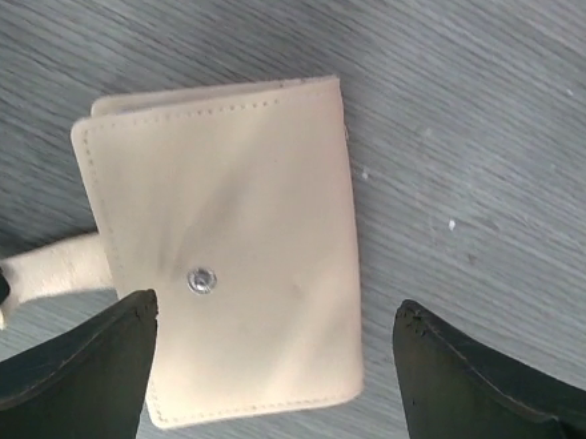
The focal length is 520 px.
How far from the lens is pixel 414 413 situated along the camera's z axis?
12.4 centimetres

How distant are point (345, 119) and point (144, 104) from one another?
0.061 m

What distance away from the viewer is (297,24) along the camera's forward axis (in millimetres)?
157

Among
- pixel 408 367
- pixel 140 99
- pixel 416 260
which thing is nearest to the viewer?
pixel 408 367

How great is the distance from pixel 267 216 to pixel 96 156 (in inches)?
1.97

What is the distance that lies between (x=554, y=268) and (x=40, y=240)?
0.581ft

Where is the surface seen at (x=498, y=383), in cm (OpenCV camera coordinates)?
(3.4, 2.7, 8.4)

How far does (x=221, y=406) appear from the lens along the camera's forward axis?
0.549ft

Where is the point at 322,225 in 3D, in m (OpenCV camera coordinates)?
(0.009, 0.002, 0.152)

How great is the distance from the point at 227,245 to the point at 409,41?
0.081m

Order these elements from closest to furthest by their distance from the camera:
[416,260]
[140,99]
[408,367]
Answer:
1. [408,367]
2. [140,99]
3. [416,260]

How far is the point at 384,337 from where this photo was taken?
188 mm

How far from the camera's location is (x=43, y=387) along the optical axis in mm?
79

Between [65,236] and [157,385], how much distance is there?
59 millimetres

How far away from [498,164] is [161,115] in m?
0.106

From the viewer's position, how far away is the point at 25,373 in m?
0.085

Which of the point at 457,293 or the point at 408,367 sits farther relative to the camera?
the point at 457,293

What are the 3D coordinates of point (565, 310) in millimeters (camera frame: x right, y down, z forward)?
(98, 33, 187)

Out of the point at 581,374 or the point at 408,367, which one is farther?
the point at 581,374

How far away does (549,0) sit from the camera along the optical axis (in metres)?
0.156

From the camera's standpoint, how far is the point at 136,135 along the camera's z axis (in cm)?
14.2

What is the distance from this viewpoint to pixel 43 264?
17.4 centimetres
